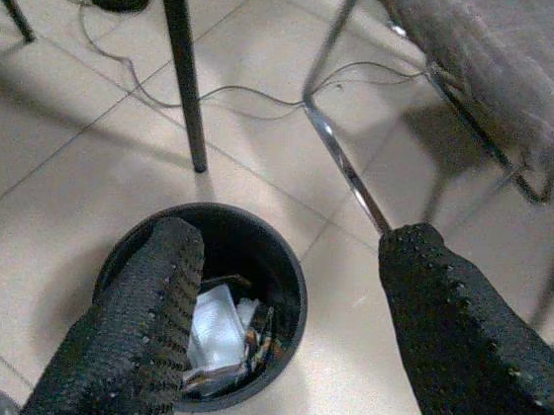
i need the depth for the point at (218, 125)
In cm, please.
90.3 cm
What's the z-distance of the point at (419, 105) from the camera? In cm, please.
99.0 cm
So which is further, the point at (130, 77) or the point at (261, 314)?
The point at (130, 77)
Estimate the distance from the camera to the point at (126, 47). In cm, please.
97.8 cm
